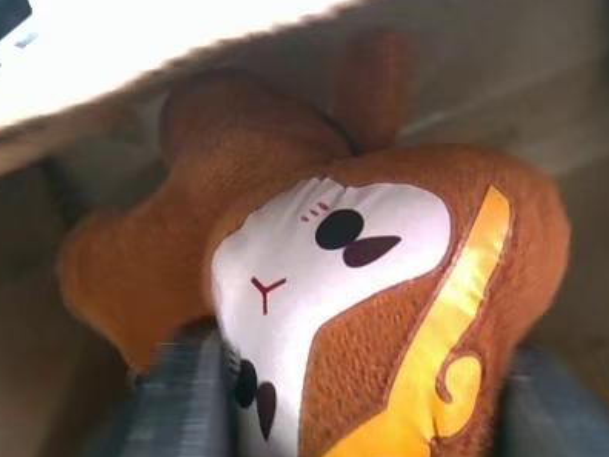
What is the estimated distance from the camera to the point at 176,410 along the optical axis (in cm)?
6.6

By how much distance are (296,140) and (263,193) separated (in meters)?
0.015

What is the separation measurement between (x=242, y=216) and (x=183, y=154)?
2.6 centimetres

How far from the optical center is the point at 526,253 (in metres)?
0.074

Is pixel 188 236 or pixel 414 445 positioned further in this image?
pixel 188 236

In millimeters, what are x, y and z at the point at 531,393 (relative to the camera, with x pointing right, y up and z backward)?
(25, -18, -67)

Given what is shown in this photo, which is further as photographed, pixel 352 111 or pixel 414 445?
pixel 352 111

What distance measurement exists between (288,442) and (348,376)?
0.011 metres

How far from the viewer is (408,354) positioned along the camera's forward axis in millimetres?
66

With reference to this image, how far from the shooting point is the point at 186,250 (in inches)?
4.40

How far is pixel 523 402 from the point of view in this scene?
0.215 ft

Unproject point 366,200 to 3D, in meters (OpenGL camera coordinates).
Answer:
(0.008, 0.004, -0.084)

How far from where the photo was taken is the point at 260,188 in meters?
0.101

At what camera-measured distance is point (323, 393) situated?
6.7cm

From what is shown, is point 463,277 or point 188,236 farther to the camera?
point 188,236

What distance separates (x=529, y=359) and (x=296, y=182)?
4.3cm

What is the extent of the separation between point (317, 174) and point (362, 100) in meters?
0.030

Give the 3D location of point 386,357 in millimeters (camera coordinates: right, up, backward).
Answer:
(9, -14, -66)

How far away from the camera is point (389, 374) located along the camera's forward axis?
0.066 m

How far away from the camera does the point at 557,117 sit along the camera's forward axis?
18.4cm

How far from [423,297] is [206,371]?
27 mm
